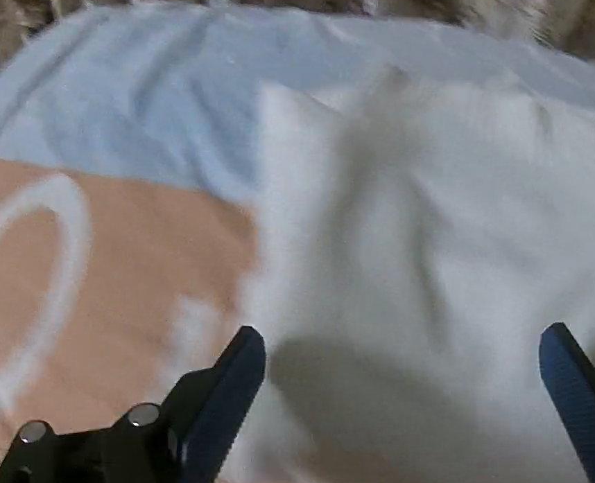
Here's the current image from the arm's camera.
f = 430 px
**Question:** How far off is pixel column 247, row 117 from whoever took this picture?
(A) 275 millimeters
(B) 401 millimeters
**Answer:** A

**Question:** Which is nearer in depth, pixel column 191, row 161 or pixel column 46, row 96?
(A) pixel column 191, row 161
(B) pixel column 46, row 96
**Answer:** A

**Question:** Tell me the distance between pixel column 46, row 96 and pixel column 200, row 320.
(A) 399 millimeters
(B) 969 millimeters
(C) 622 millimeters
(D) 256 millimeters
**Answer:** D

**Question:** Is it pixel column 281, row 93 or pixel column 200, row 320 that's farther from the camera?
(A) pixel column 281, row 93
(B) pixel column 200, row 320
**Answer:** A

